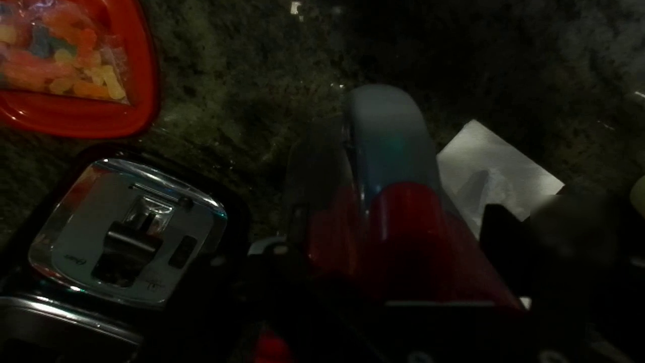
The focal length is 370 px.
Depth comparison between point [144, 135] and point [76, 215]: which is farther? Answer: point [144, 135]
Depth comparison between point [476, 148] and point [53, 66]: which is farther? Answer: point [476, 148]
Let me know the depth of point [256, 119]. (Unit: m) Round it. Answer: 0.37
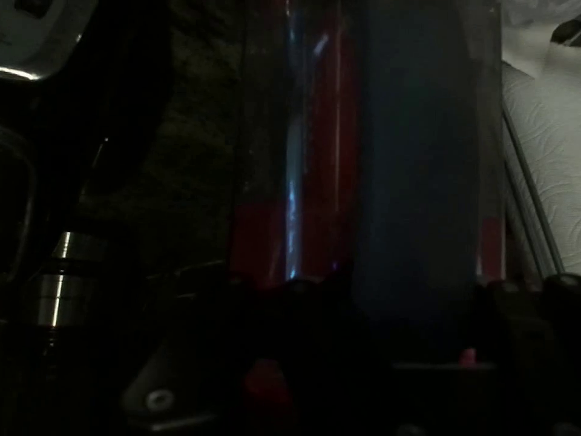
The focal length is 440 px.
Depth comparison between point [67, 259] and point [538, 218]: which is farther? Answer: point [67, 259]
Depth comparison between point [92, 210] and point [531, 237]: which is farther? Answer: point [92, 210]
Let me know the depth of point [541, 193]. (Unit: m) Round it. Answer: 0.29
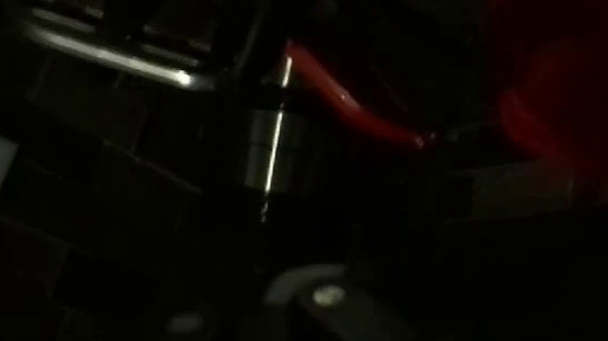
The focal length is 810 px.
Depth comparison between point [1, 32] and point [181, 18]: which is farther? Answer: point [1, 32]
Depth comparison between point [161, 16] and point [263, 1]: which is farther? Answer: point [161, 16]
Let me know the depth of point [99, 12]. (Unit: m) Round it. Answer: 0.40
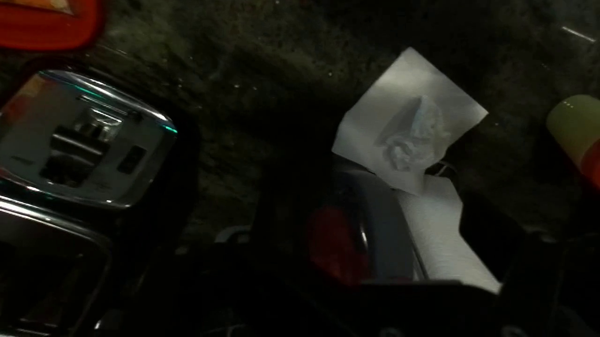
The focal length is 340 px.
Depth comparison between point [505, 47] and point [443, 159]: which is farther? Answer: point [443, 159]
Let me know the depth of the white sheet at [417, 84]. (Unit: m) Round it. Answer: 0.40
